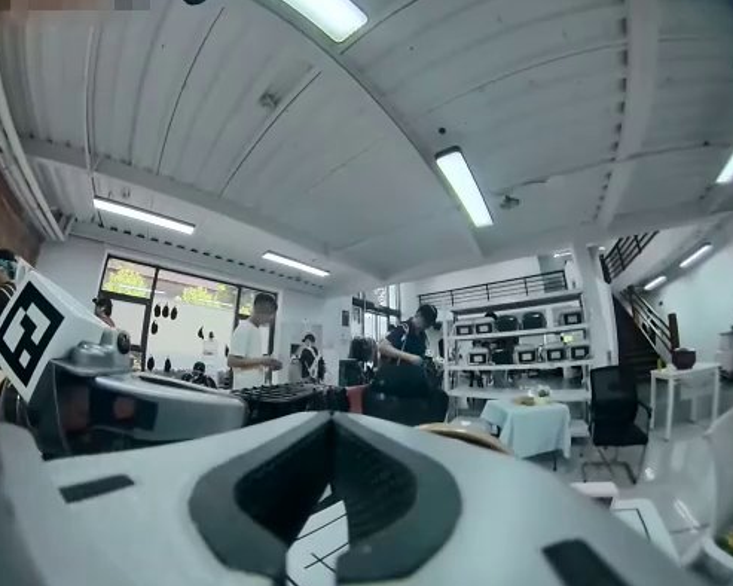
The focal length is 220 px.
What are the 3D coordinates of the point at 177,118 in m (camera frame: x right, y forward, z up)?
(-1.412, 1.132, 1.410)

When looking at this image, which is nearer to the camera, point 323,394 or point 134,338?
point 323,394

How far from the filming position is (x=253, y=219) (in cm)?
249.0

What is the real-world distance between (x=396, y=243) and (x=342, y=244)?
820 millimetres

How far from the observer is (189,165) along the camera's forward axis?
5.313ft

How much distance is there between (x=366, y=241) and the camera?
3.338 m

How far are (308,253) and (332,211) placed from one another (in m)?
1.053

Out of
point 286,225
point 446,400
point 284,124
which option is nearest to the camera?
point 446,400

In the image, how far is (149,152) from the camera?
4.321 ft

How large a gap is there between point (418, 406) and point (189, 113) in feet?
8.462

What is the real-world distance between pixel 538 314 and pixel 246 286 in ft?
16.394

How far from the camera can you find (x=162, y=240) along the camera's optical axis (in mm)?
2764

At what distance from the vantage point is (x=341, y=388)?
2282mm

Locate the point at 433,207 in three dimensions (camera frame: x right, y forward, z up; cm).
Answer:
(80.2, 257.1, 100.8)

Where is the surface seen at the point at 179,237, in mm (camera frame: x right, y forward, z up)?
(-2891, 2769, 920)

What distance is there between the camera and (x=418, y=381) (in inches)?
46.39

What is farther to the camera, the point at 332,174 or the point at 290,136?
the point at 332,174

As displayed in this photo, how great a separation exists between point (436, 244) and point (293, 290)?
325.7cm

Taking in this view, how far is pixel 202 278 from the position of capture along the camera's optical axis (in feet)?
11.752

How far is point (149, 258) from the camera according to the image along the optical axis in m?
2.752

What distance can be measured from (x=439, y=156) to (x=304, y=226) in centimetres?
197.6

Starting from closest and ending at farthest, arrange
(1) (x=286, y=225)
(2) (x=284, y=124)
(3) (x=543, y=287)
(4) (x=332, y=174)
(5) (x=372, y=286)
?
(2) (x=284, y=124) < (4) (x=332, y=174) < (1) (x=286, y=225) < (5) (x=372, y=286) < (3) (x=543, y=287)

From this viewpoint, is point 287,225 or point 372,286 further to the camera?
point 372,286
